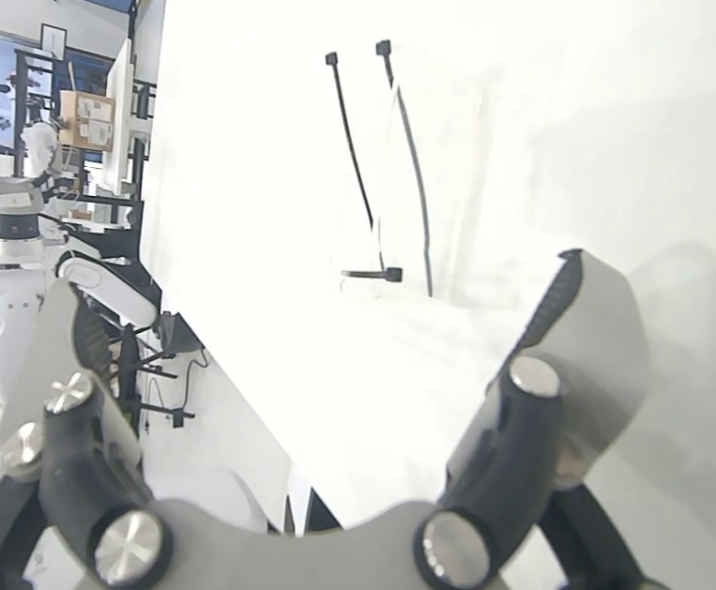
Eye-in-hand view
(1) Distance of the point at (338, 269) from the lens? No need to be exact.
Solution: 24 cm from the camera.
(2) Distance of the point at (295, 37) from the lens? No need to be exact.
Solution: 29 cm from the camera.
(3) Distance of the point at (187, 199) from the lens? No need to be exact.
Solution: 52 cm from the camera.
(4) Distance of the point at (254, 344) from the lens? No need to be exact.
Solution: 33 cm from the camera.
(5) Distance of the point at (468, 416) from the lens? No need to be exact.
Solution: 17 cm from the camera.
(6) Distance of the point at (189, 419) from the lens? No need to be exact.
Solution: 278 cm from the camera.
